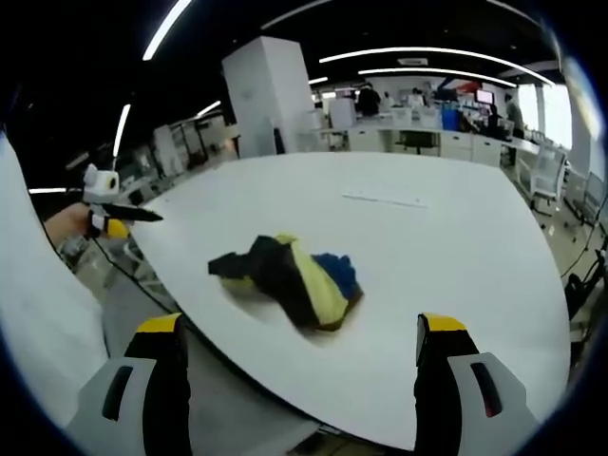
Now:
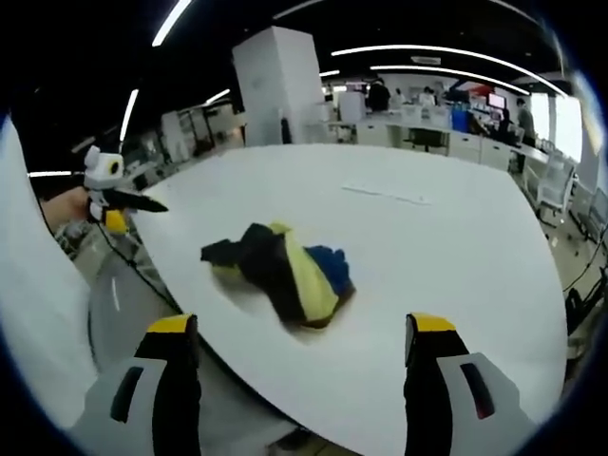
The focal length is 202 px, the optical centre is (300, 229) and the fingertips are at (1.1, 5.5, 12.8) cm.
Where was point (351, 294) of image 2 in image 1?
[359, 298]
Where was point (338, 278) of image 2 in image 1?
[346, 283]
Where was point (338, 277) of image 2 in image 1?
[346, 282]
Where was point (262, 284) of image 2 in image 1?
[274, 293]
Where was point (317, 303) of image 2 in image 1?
[328, 308]
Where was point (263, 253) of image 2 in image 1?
[271, 263]
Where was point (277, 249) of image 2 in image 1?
[285, 259]
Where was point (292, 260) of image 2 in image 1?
[300, 269]
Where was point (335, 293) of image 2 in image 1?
[345, 297]
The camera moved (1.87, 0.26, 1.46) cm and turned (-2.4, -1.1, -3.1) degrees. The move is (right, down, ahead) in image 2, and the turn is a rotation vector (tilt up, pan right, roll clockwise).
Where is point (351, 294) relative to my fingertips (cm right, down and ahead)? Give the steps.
Same point in image 1: (359, 298)
Lens distortion: small
With the camera's turn undone = (359, 298) rotated by (2.4, 1.1, 3.1) degrees = (359, 292)
Parallax in x = 359 - 351 = 8 px, too small to triangulate
Estimated depth ≈ 31.4 cm
Right of the camera ≈ 8.4 cm
Down from the camera ≈ 10.9 cm
Offset = (right, down, depth) - fingertips = (8.4, 10.9, 31.4) - (1.1, 5.5, 12.8) = (7.3, 5.4, 18.6) cm
Between the fingers? no
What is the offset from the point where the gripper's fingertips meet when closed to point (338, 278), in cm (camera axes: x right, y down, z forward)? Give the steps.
Same point in image 1: (346, 283)
Lens distortion: small
With the camera's turn undone = (346, 283) rotated by (2.4, 1.1, 3.1) degrees = (347, 277)
Parallax in x = 347 - 338 = 9 px, too small to triangulate
Estimated depth ≈ 32.8 cm
Right of the camera ≈ 6.5 cm
Down from the camera ≈ 8.4 cm
Offset = (right, down, depth) - fingertips = (6.5, 8.4, 32.8) - (1.1, 5.5, 12.8) = (5.4, 2.9, 20.0) cm
Between the fingers? no
